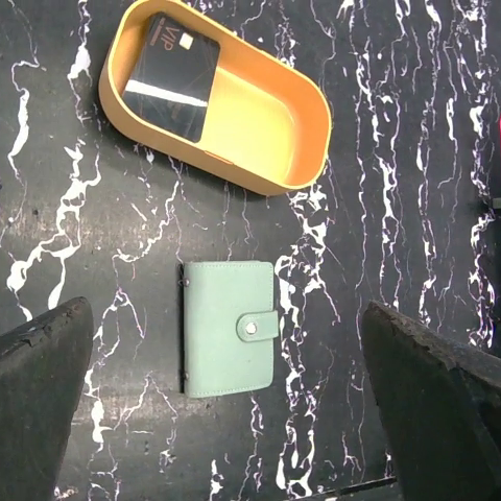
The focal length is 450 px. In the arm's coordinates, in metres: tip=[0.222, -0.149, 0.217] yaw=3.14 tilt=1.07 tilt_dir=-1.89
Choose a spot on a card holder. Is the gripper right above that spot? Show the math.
Card holder: at (230, 315)
Going straight down, the gripper lands at: (89, 307)
Gap right in the image ≈ 0.104 m
Gap up in the image ≈ -0.006 m
Image right, in the arm's axes = (cos(yaw), sin(yaw)) = (cos(3.14), sin(3.14)) = (-1.000, 0.002)
Image up, in the arm's axes = (-sin(yaw), cos(yaw)) = (-0.002, -1.000)
Move = gap right × image right + gap up × image up = 0.104 × (-1.000, 0.002) + (-0.006) × (-0.002, -1.000) = (-0.104, 0.006) m
Target = tip + move = (0.222, -0.149) + (-0.104, 0.006) = (0.118, -0.143) m
Distance to move = √((-0.104)² + 0.006²) = 0.104 m
Lined up (within 0.02 m)? 0.104 ≥ 0.02, so no
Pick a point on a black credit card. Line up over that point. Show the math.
Black credit card: at (165, 94)
Going straight down, the gripper lands at: (89, 307)
Gap right in the image ≈ 0.041 m
Gap up in the image ≈ 0.156 m
Image right, in the arm's axes = (cos(yaw), sin(yaw)) = (cos(3.14), sin(3.14)) = (-1.000, 0.002)
Image up, in the arm's axes = (-sin(yaw), cos(yaw)) = (-0.002, -1.000)
Move = gap right × image right + gap up × image up = 0.041 × (-1.000, 0.002) + 0.156 × (-0.002, -1.000) = (-0.041, -0.156) m
Target = tip + move = (0.222, -0.149) + (-0.041, -0.156) = (0.181, -0.305) m
Distance to move = √((-0.041)² + (-0.156)²) = 0.161 m
Already lined up (within 0.02 m)? 0.161 ≥ 0.02, so no
